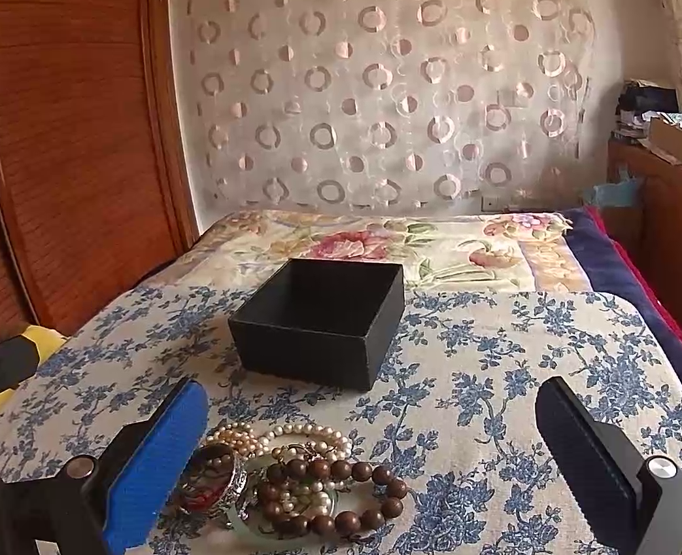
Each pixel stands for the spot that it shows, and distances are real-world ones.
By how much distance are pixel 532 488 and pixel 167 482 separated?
0.23 m

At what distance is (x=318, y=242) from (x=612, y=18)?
77.35 inches

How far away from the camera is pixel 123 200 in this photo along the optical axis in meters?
1.15

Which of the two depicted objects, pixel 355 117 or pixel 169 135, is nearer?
pixel 169 135

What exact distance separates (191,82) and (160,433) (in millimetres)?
2473

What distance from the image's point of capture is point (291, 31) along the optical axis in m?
1.87

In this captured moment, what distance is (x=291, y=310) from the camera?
430mm

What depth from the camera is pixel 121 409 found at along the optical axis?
1.063 ft

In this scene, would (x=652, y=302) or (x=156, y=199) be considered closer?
(x=652, y=302)

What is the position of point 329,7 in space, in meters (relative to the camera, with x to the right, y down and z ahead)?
(-0.086, -1.410, 1.773)

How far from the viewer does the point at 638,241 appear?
1513 millimetres

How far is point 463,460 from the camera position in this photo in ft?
0.81

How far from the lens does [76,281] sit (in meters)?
0.95

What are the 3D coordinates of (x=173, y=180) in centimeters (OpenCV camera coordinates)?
(-64.2, -36.1, 141.2)

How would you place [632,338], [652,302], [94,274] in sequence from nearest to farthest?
[632,338] → [652,302] → [94,274]

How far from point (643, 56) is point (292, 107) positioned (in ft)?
6.61

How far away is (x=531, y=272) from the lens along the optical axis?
1.03m

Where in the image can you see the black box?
(320, 322)
